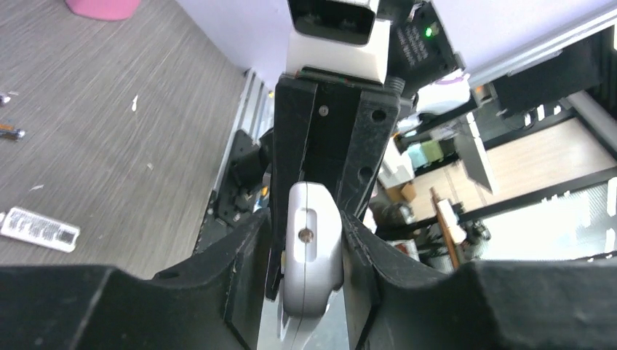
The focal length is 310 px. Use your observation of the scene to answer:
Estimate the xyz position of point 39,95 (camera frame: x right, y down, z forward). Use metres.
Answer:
(-0.273, -0.082, 0.316)

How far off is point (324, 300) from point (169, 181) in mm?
373

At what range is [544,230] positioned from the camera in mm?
3436

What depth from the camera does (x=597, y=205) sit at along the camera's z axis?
10.819 feet

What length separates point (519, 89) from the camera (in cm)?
82.8

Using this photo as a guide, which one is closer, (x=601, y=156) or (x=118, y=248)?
(x=118, y=248)

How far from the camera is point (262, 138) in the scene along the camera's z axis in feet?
1.571

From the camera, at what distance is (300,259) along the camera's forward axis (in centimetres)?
9.8

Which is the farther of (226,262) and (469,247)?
(469,247)

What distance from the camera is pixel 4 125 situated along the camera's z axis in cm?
27.6

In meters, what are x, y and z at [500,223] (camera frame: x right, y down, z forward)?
(2.276, 0.566, 3.702)

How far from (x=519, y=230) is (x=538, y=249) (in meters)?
0.271

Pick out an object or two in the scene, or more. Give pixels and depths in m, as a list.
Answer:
- batteries (10,133): 0.278 m

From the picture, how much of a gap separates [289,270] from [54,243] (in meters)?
0.287

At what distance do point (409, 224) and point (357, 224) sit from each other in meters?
3.485

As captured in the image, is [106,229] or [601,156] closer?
[106,229]

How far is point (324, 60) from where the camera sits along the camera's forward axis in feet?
0.579

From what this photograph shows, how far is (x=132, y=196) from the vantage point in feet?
1.184
